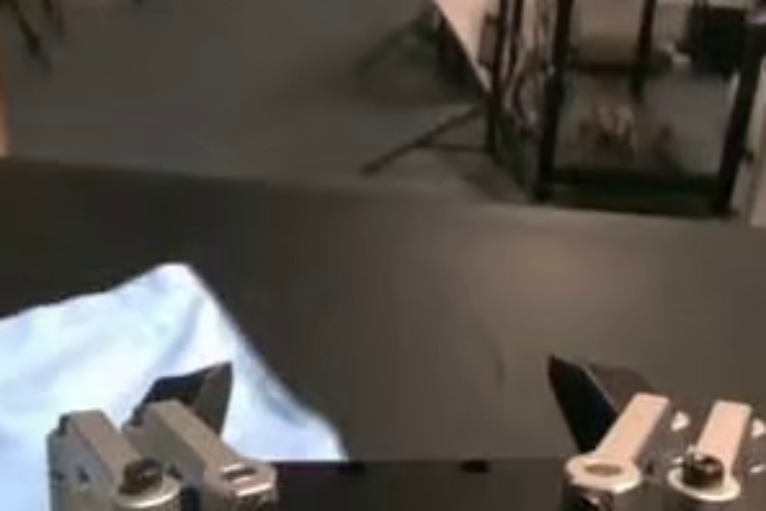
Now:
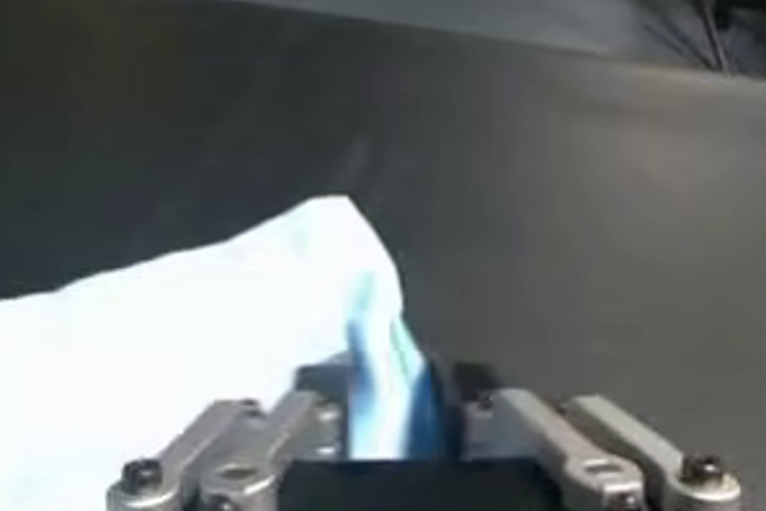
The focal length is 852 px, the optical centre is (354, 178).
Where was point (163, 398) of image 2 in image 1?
[83, 348]
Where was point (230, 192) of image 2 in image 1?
[117, 267]
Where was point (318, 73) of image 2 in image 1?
[171, 205]
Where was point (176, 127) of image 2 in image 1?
[83, 237]
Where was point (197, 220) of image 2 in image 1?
[97, 281]
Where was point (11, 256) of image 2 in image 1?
out of view
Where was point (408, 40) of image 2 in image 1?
[229, 185]
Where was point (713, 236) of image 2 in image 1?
[389, 273]
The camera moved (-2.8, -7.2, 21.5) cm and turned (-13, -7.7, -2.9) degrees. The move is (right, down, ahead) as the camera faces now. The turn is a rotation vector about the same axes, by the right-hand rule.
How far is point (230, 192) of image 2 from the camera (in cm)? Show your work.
In image 1: (117, 267)
Lens distortion: small
Without the rotation = (117, 267) rotated by (13, 7.7, 2.9) degrees = (237, 64)
Shift in y = 64 - 192 = -128 px
Pixels from centre = 64 - 178 = -114 px
Depth = (focal length · move down - pixels from centre · move ahead) / shift = (852 · (-7.2) - (-114) · 21.5) / (-128) = (-6134.4 - (-2451)) / (-128) = -3683.4 / (-128) = 28.8 cm
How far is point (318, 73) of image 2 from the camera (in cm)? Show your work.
In image 1: (171, 205)
Lens distortion: small
Without the rotation = (171, 205) rotated by (13, 7.7, 2.9) degrees = (290, 4)
Shift in y = 4 - 73 = -69 px
Pixels from centre = 4 - 178 = -174 px
Depth = (focal length · move down - pixels from centre · move ahead) / shift = (852 · (-7.2) - (-174) · 21.5) / (-69) = (-6134.4 - (-3741)) / (-69) = -2393.4 / (-69) = 34.7 cm
